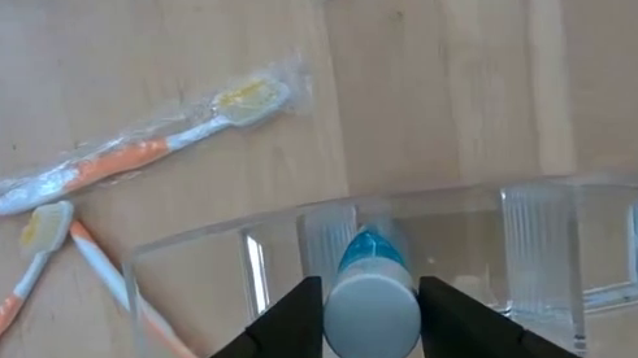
How far sideways must you move the gripper to be aligned with the white cap at pixel (372, 317)? Reply in plain English.
=> About 0.1 in left, I think.
